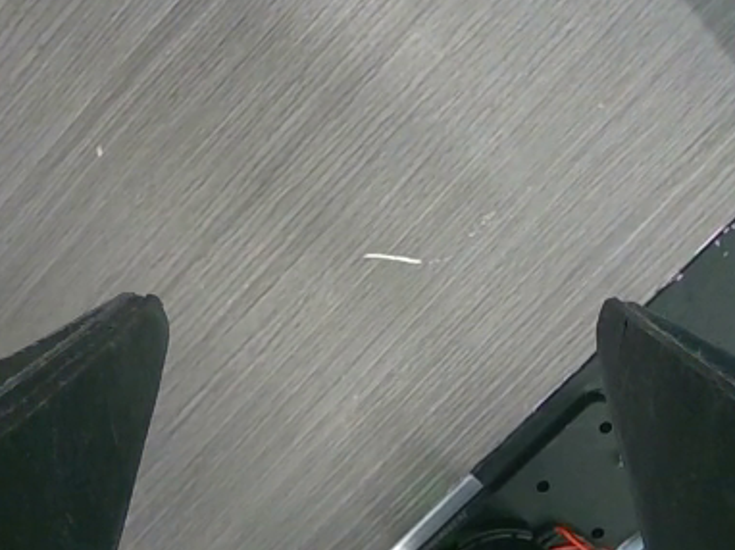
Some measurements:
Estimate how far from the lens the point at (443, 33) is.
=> ~0.292 metres.
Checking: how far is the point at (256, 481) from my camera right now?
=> ~0.348 metres.
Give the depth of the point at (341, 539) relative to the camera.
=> ~0.363 metres.
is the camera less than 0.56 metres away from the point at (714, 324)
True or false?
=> True.
